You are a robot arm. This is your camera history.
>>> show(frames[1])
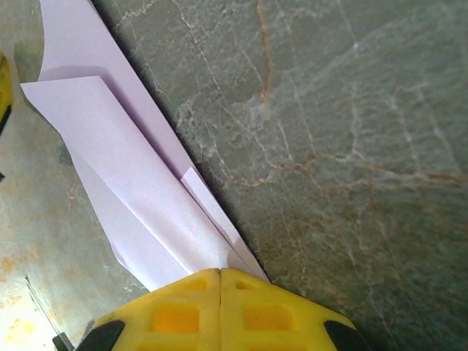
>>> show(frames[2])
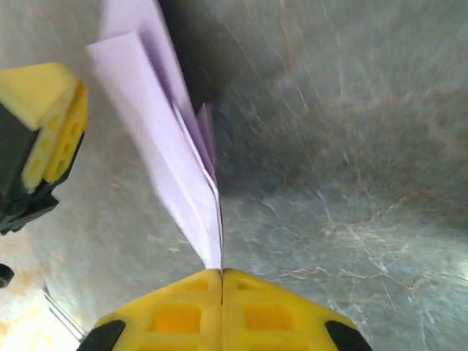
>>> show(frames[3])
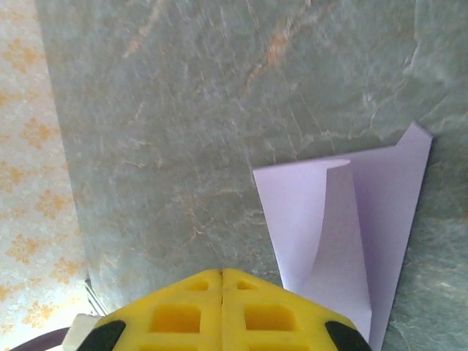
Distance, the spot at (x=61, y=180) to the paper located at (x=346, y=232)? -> 64.9 centimeters
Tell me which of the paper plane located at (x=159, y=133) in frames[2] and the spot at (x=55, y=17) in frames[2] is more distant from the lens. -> The spot at (x=55, y=17) in frames[2]
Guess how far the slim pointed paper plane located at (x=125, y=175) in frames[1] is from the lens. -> 12.0 centimeters
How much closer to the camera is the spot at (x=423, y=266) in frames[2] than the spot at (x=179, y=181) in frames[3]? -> 15.3 centimeters
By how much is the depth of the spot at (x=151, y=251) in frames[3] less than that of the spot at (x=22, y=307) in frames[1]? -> 29.5 centimeters
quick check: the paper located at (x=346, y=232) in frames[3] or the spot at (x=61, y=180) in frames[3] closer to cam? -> The paper located at (x=346, y=232) in frames[3]
